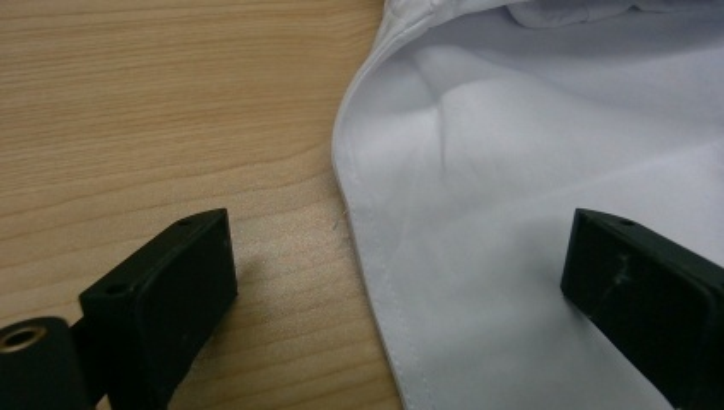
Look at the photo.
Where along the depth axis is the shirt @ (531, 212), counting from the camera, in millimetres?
107 millimetres.
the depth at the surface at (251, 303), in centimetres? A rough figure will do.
10 centimetres.
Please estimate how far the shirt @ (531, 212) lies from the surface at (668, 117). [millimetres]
60 millimetres.
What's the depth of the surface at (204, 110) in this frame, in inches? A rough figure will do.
5 inches.
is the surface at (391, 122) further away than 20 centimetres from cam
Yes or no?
No.
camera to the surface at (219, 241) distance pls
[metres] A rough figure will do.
0.08 metres.
